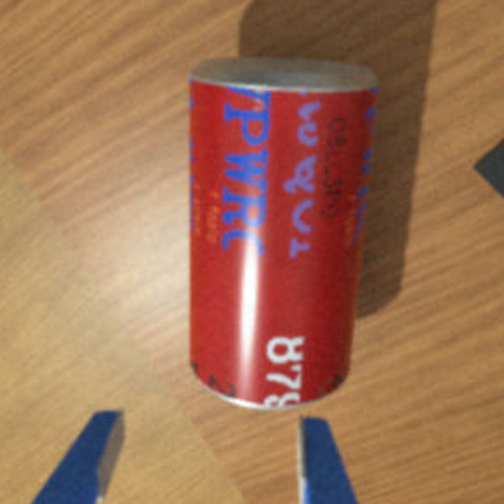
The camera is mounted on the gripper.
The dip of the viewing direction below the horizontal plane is 66°.
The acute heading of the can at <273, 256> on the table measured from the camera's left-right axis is 88°.
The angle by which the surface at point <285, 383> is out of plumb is 72°.
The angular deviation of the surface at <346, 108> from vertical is 45°.
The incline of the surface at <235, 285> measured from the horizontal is 16°.
